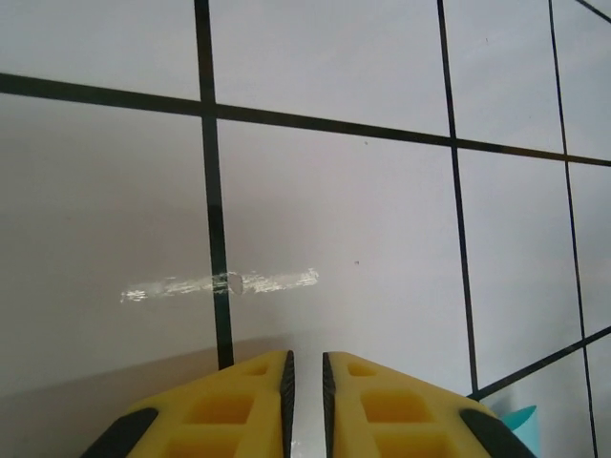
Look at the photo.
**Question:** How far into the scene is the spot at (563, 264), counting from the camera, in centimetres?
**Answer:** 19.5 centimetres

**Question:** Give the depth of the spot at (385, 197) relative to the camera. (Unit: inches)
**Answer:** 5.0 inches

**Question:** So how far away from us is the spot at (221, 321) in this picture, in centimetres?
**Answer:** 9.3 centimetres

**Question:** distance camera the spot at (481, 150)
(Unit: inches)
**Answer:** 6.3 inches

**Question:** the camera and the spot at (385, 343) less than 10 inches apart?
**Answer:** yes

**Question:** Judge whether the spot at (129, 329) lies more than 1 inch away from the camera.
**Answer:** yes

